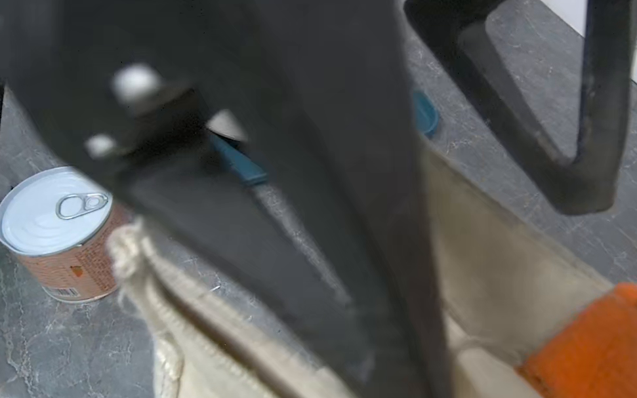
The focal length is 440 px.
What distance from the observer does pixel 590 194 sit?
113 millimetres

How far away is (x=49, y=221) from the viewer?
0.321 metres

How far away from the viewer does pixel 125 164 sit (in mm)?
71

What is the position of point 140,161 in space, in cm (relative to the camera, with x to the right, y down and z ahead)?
(-2.8, -0.5, 7.2)

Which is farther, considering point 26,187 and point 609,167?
point 26,187

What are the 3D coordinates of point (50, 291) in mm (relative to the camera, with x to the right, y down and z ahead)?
(-197, 65, 341)

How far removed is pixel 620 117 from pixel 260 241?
90 millimetres

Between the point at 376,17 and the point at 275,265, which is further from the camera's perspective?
the point at 275,265

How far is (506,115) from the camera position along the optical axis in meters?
0.123

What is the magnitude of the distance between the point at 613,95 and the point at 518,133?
0.085 feet

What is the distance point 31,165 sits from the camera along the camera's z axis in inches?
17.25

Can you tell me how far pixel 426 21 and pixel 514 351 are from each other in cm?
9.1

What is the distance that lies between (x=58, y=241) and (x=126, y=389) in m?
0.105

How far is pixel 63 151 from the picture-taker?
0.070 meters

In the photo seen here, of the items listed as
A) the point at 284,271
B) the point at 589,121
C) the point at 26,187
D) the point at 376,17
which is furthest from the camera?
the point at 26,187

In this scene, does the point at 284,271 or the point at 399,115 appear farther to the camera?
the point at 284,271

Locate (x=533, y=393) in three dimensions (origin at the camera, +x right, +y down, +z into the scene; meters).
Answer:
(0.049, 0.041, 0.094)

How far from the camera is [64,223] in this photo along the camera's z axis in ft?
1.050

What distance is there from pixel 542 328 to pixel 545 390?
1.3 centimetres

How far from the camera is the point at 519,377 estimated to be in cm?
9.5

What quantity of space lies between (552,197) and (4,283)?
15.65 inches

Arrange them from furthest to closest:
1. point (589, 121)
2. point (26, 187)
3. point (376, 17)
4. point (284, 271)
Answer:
point (26, 187), point (589, 121), point (284, 271), point (376, 17)

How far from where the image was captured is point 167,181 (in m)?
0.073
